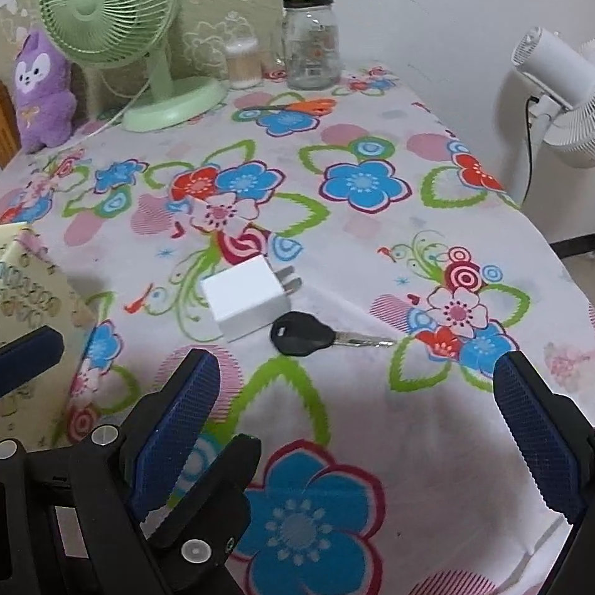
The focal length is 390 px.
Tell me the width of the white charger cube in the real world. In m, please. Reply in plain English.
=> My estimate is 0.046 meters.
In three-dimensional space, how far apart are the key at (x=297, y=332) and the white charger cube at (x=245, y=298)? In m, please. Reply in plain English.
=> About 0.037 meters, straight-line.
